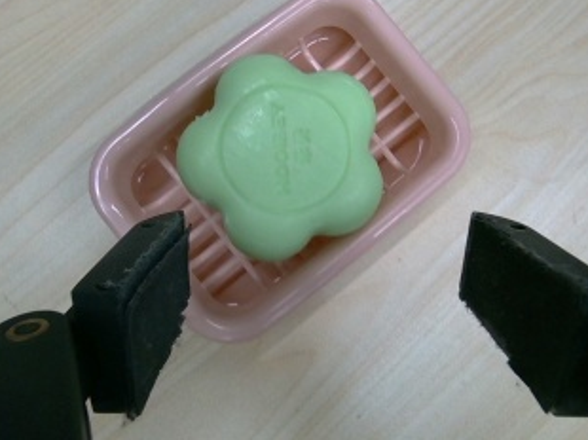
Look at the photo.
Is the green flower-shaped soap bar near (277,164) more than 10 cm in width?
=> No.
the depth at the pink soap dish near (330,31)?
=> 15.7 cm.
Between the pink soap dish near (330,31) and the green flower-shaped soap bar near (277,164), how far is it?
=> 6.8 cm.
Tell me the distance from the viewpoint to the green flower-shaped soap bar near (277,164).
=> 12.1 cm.
